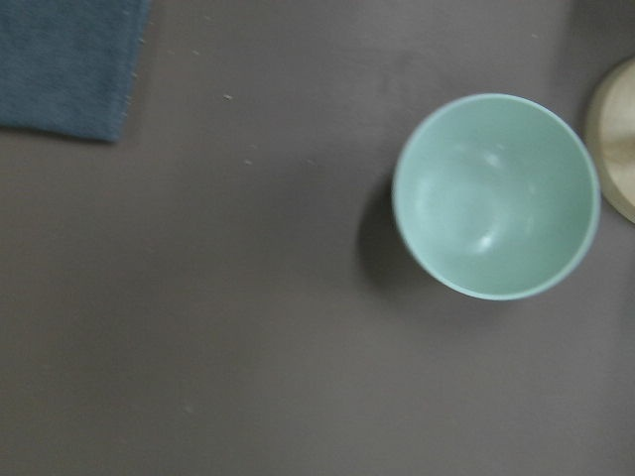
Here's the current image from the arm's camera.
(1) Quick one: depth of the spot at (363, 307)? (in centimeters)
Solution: about 33.3cm
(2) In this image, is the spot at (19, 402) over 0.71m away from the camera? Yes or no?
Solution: no
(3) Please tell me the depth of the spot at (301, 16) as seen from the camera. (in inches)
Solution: about 13.9in
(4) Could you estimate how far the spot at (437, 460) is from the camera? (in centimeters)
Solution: about 32.6cm
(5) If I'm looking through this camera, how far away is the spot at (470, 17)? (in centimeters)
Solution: about 36.3cm
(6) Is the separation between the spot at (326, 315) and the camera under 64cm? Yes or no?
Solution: yes
